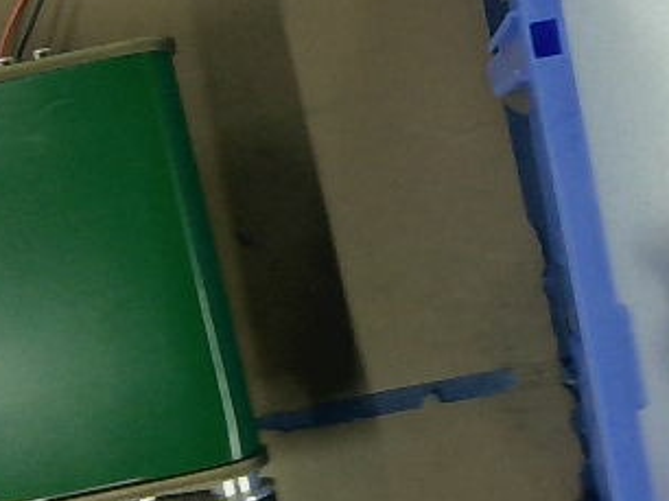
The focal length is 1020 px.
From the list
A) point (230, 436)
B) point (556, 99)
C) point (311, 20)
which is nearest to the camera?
point (556, 99)

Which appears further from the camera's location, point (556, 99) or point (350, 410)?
point (350, 410)

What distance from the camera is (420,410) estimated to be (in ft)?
1.433

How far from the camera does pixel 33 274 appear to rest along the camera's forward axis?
0.372 m

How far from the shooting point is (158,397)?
37.1 cm

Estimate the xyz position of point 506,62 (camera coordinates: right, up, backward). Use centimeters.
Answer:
(6.0, 6.5, -34.8)

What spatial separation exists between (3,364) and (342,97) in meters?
0.169

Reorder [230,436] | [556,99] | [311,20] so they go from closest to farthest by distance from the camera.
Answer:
[556,99] < [230,436] < [311,20]

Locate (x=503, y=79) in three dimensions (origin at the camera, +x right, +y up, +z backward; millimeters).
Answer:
(62, 63, -369)

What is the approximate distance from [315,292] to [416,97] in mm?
93

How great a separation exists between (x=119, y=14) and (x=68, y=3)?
0.072ft

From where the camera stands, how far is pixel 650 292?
0.393 meters

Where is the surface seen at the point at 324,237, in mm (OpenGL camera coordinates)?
(-4, 6, -433)

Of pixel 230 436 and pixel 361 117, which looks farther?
pixel 361 117

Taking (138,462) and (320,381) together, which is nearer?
(138,462)

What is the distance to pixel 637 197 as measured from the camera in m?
0.390

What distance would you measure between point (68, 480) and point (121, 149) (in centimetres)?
12.0

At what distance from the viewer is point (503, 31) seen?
0.334 metres

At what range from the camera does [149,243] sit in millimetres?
368

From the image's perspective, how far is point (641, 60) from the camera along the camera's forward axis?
0.386 m

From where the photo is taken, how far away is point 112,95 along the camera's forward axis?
364 mm

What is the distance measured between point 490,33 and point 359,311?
130mm

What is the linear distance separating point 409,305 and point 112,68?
158 millimetres
